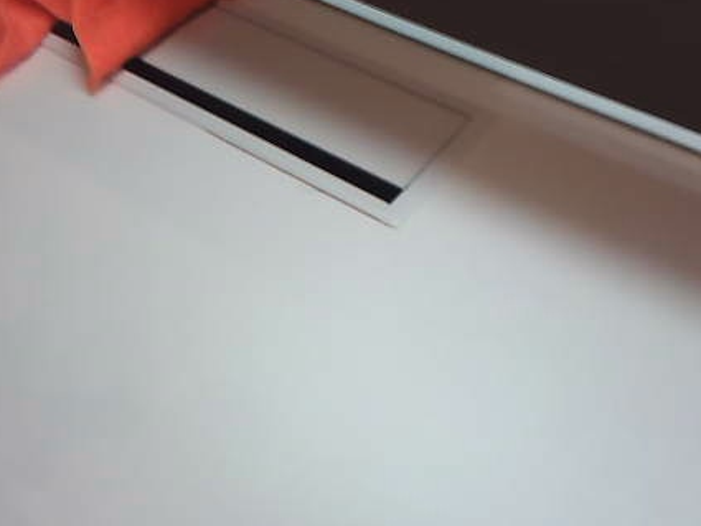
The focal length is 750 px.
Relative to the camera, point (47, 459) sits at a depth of 33.7cm.
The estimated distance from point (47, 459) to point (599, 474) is 24.4cm.
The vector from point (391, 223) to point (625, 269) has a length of 12.7cm.
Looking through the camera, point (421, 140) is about 45.9cm away.
